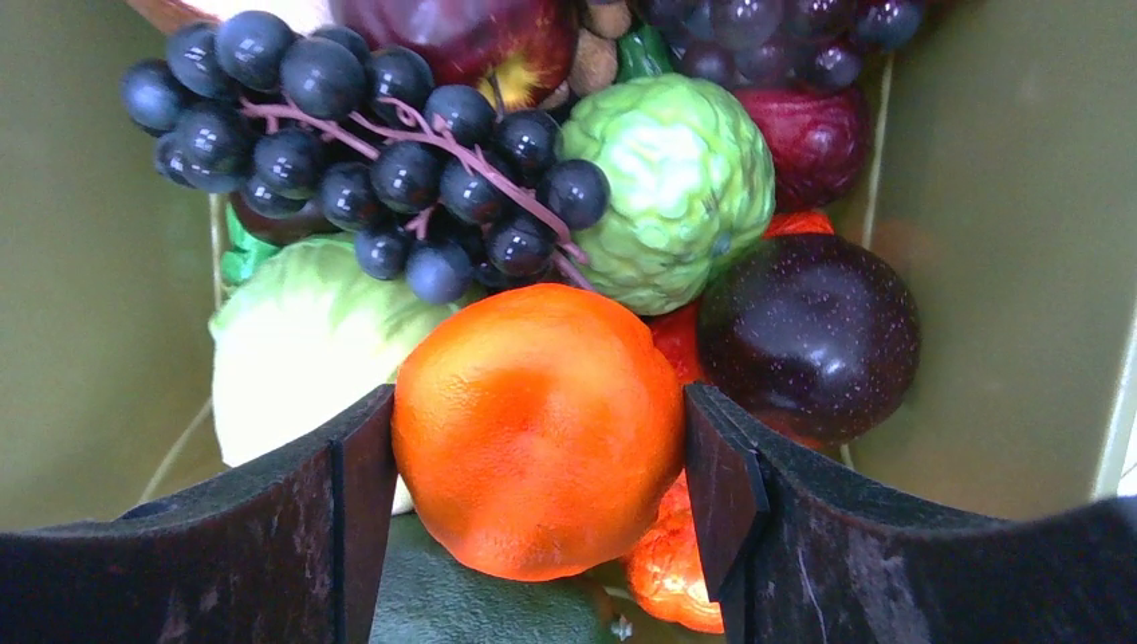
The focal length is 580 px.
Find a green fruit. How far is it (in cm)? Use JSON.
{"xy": [665, 130], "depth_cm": 15.3}
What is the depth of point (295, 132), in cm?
15.1
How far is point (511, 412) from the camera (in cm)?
11.9
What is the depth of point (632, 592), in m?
0.188
